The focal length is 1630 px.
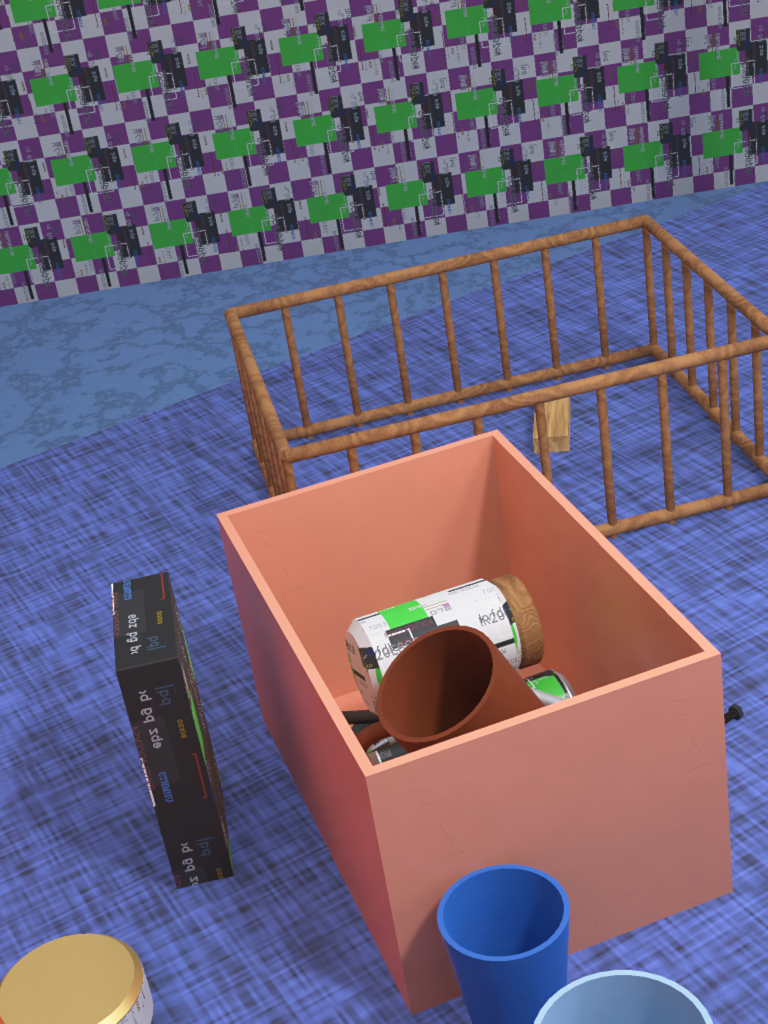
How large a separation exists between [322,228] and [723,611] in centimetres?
292.8

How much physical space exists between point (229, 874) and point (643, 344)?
0.768 meters

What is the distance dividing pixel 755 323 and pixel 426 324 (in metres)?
0.493

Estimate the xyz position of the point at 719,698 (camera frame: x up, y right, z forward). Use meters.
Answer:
(-0.100, 0.179, 0.870)

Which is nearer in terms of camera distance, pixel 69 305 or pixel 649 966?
pixel 649 966

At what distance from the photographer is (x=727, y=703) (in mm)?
1088

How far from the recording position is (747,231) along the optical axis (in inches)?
70.09

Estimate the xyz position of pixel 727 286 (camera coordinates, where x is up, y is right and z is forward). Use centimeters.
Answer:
(18.3, 27.9, 132.0)

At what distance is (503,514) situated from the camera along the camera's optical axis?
3.705 ft

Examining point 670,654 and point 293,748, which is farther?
point 293,748

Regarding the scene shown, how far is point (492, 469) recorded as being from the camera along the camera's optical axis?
1.112 metres

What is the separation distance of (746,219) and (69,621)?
92.8 cm

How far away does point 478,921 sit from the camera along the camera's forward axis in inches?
34.26

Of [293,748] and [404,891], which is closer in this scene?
[404,891]

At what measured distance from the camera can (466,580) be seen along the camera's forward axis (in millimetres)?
1146

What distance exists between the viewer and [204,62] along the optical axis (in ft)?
12.329

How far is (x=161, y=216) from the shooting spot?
3.933 m
